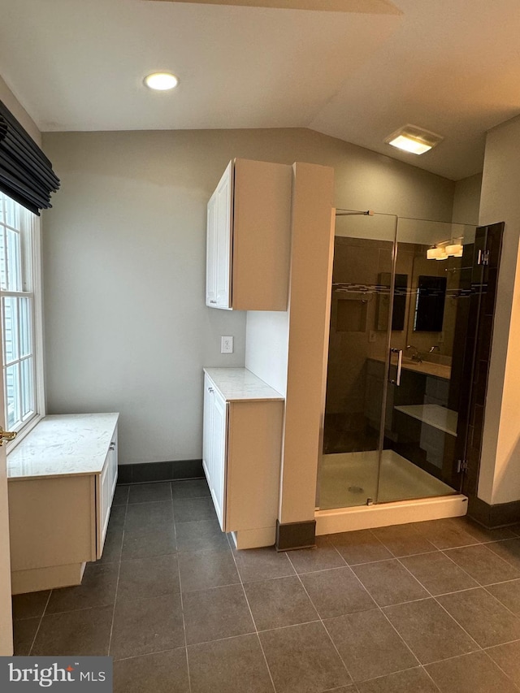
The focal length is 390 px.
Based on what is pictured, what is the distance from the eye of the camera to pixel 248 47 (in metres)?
1.83

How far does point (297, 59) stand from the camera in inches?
78.0

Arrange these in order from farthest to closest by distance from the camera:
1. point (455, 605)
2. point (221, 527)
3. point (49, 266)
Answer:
point (49, 266) > point (221, 527) > point (455, 605)

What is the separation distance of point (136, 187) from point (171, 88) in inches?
30.7

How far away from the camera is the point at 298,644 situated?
5.37 feet

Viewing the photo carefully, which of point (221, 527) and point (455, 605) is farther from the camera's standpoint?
point (221, 527)

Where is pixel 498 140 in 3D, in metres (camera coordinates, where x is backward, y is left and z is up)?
(-2.46, -1.50, 1.30)

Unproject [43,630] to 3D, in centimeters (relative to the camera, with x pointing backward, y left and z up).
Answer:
(-167, 93, -122)

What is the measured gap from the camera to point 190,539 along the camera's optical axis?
2.36 metres

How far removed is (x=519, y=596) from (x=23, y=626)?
92.3 inches

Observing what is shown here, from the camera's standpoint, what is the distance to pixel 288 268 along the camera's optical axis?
2.11 m

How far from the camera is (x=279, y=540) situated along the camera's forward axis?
226cm

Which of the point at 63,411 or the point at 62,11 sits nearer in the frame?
the point at 62,11

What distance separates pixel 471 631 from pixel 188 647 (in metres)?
1.25

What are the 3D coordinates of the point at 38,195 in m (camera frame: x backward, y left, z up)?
(-2.17, 1.23, 0.84)

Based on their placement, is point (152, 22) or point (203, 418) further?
point (203, 418)

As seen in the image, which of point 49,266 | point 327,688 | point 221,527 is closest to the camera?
point 327,688

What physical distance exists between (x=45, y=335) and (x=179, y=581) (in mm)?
1830

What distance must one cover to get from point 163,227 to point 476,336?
7.61 ft

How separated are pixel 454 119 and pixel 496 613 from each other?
2753 mm

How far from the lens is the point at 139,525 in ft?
8.13

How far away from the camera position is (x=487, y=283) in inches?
99.7

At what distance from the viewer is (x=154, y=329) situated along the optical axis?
2.94 meters
